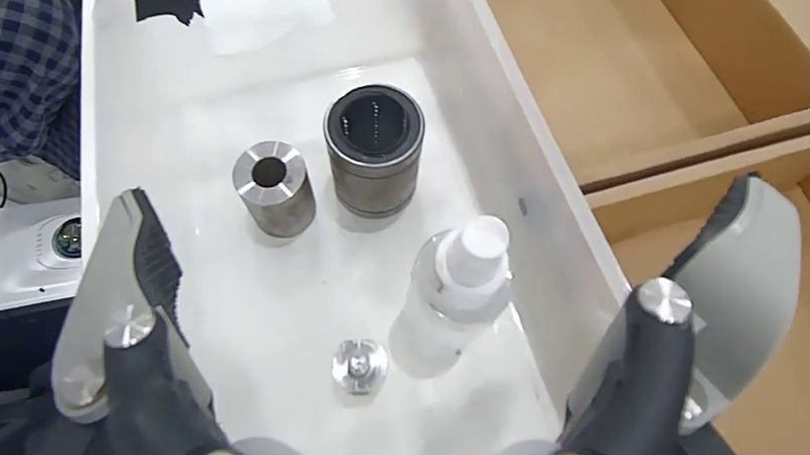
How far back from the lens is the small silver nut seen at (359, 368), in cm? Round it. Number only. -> 21
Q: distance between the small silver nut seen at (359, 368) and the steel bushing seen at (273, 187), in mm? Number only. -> 99
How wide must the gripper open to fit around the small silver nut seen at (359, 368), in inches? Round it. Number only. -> 1
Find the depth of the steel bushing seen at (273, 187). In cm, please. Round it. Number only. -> 25
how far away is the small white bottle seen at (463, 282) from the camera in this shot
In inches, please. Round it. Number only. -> 6
